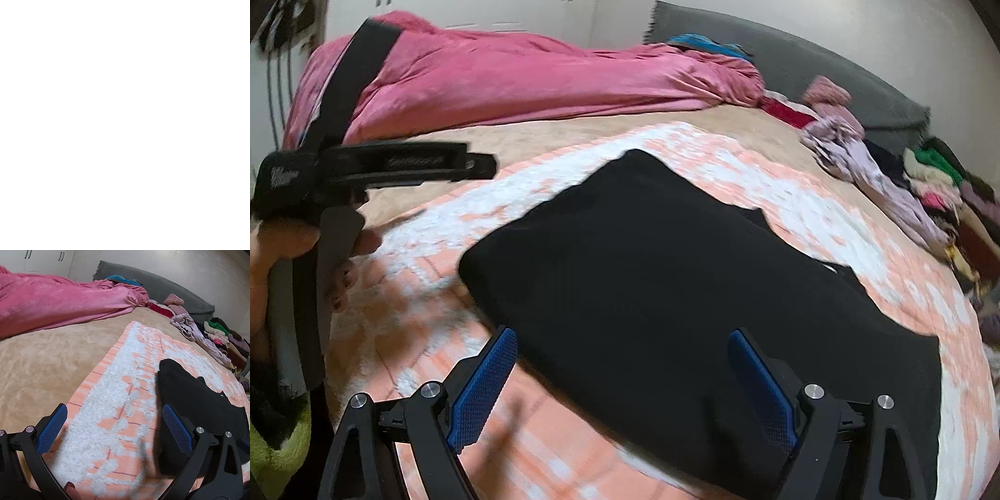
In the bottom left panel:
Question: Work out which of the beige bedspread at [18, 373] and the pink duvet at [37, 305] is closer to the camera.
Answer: the beige bedspread

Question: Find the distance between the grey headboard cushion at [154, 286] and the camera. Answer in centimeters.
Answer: 146.9cm

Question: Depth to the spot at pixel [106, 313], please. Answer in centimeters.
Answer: 50.0cm

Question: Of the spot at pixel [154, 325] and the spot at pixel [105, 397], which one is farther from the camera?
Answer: the spot at pixel [154, 325]

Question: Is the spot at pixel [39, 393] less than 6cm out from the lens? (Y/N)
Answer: N

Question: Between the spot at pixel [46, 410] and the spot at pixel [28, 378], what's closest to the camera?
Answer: the spot at pixel [46, 410]

